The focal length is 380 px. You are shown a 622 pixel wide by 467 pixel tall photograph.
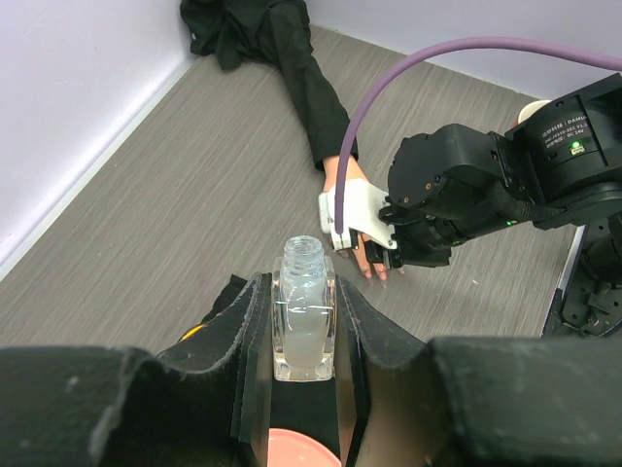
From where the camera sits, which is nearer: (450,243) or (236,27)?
(450,243)

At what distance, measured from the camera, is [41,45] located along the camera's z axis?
516 millimetres

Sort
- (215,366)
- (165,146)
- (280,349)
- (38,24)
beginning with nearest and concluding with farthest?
(215,366)
(280,349)
(38,24)
(165,146)

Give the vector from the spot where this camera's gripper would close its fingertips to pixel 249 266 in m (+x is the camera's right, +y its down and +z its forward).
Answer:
(-0.086, 0.025, 0.394)

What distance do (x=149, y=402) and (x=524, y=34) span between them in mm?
735

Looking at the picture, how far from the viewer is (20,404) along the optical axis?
0.03 m

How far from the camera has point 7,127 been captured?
0.52m

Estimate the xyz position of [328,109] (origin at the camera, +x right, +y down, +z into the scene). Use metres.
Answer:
(0.025, -0.192, 0.583)

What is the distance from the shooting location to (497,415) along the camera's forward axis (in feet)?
0.10

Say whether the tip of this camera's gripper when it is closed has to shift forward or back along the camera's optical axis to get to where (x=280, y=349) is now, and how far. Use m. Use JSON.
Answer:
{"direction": "back", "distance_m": 0.028}

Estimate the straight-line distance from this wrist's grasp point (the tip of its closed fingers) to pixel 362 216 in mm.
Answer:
200

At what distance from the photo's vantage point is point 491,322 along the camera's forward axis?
1.609ft

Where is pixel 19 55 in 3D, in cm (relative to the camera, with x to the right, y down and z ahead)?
(-38.6, -23.7, 49.9)

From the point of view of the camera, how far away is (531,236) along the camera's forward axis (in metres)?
0.54

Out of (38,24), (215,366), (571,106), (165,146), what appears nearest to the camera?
(215,366)

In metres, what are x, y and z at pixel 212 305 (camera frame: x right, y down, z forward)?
(-0.137, 0.097, 0.523)

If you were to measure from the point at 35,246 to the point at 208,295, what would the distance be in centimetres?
29.4

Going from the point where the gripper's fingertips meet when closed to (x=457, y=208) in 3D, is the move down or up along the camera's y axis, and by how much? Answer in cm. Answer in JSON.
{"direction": "up", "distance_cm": 3.8}

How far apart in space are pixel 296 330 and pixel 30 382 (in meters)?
0.09

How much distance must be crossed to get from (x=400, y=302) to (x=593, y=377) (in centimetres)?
49.2

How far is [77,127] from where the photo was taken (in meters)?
0.61

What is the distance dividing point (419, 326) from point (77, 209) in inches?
21.59

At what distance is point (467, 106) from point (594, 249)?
0.30m

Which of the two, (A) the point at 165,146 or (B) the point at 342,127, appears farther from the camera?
(A) the point at 165,146

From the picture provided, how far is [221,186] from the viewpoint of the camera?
1.976 ft

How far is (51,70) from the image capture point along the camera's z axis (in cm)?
54.1

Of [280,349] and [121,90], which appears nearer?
[280,349]
